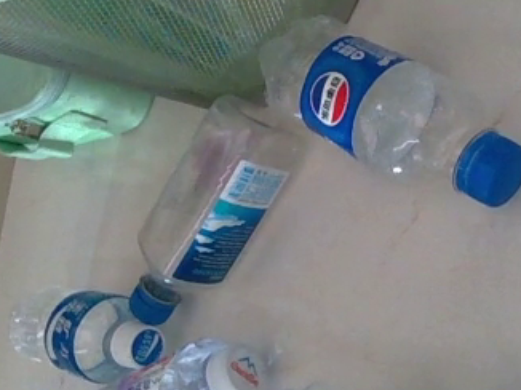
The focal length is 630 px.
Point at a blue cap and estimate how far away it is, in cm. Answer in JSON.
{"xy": [491, 168], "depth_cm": 26.3}
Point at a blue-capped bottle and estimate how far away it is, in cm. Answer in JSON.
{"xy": [371, 99], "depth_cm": 29.2}
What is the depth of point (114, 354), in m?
0.42
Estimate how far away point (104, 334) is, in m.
0.42
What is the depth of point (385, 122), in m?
0.28
